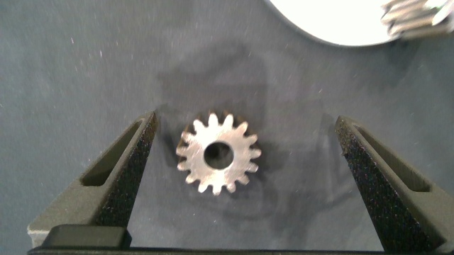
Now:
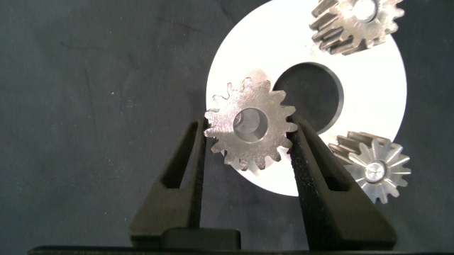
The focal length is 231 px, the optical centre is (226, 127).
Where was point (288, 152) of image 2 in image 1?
on the gripper
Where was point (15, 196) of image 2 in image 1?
out of view
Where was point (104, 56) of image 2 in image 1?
out of view
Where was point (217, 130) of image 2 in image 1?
moved
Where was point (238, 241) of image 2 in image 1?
on the gripper
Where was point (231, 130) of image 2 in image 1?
moved
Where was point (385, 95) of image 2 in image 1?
out of view
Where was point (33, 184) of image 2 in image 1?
out of view
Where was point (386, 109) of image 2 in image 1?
out of view
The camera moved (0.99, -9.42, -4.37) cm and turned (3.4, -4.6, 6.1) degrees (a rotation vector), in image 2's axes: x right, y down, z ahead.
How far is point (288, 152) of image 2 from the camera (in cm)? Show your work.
Same point in image 1: it moves with the camera, so can't triangulate
Estimated depth ≈ 11.5 cm
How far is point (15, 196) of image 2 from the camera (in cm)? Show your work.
Same point in image 1: out of view, so can't triangulate
Estimated depth ≈ 17.0 cm
